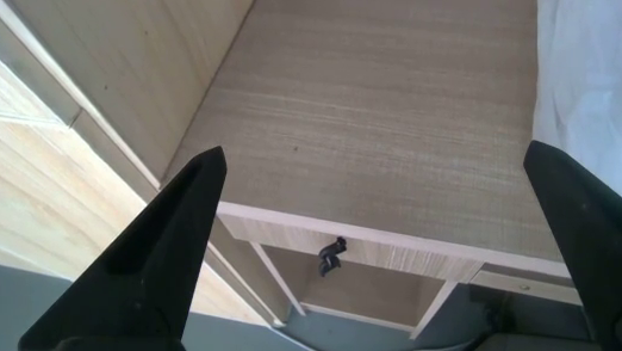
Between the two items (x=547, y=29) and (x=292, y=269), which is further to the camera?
(x=292, y=269)

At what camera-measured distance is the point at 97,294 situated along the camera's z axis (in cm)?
7.8

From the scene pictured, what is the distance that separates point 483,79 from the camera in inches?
16.46

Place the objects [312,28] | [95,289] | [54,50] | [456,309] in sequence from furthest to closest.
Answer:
1. [456,309]
2. [312,28]
3. [54,50]
4. [95,289]

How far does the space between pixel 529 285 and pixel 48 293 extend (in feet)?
3.999

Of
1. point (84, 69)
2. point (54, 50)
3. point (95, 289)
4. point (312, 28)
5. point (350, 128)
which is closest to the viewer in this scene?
point (95, 289)

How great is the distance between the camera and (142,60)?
0.334 m

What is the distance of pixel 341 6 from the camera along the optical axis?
1.658 feet

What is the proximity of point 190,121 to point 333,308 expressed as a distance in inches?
24.65

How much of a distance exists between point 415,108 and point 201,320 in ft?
2.866

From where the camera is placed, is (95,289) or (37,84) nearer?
(95,289)

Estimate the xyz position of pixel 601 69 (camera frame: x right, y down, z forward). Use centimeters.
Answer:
(21.1, -7.7, 26.6)

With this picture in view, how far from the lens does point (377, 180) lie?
366mm

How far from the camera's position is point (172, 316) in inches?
3.70

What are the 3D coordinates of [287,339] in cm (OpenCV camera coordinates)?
(-5.7, 41.8, 99.0)

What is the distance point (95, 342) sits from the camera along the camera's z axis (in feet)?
0.228

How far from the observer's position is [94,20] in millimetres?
280

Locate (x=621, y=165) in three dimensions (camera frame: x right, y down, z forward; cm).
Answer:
(20.3, -0.7, 23.8)

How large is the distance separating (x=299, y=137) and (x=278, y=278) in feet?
1.303

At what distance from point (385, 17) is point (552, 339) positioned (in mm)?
877

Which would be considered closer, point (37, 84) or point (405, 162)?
point (37, 84)

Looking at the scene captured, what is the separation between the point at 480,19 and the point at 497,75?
0.325 ft

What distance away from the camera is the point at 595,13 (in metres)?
0.299
